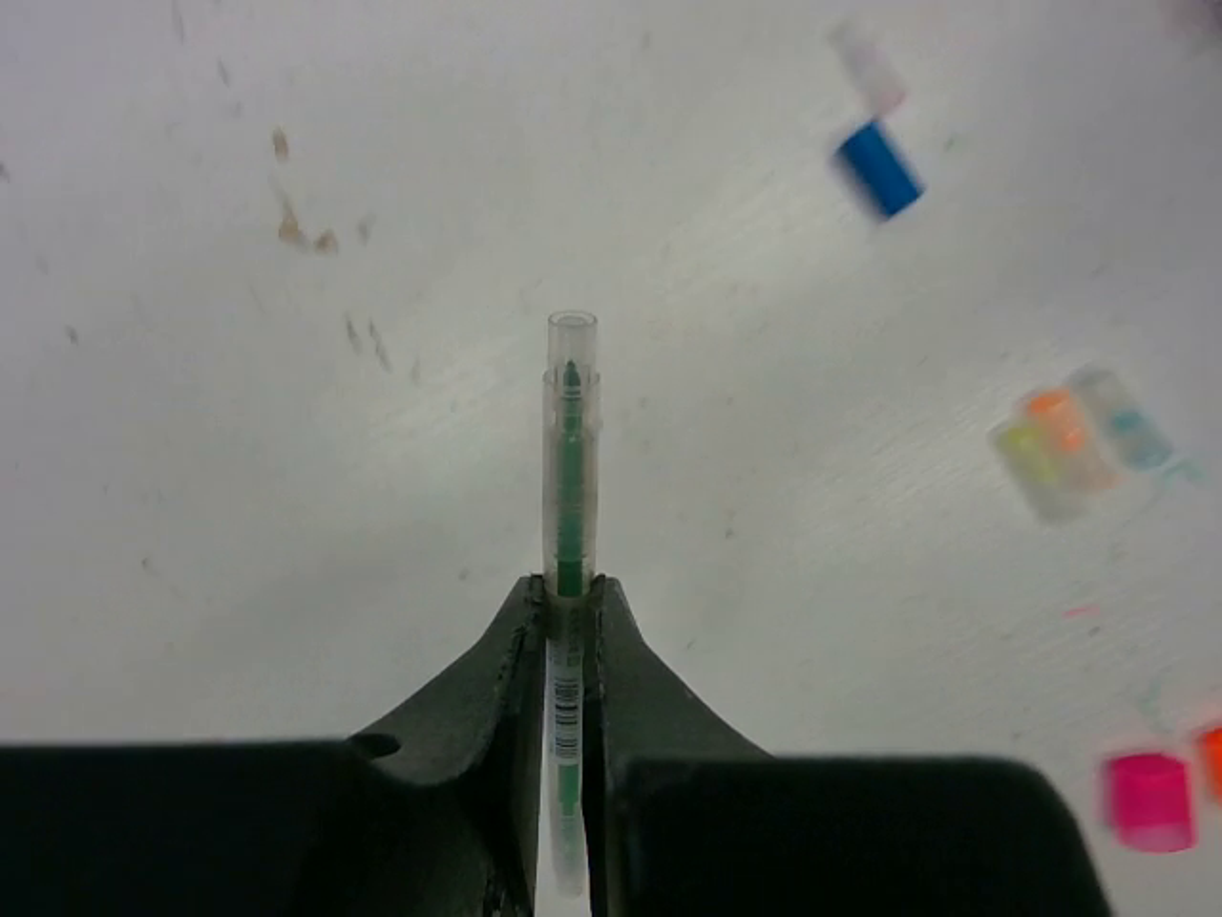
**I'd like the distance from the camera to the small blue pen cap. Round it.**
10 inches.

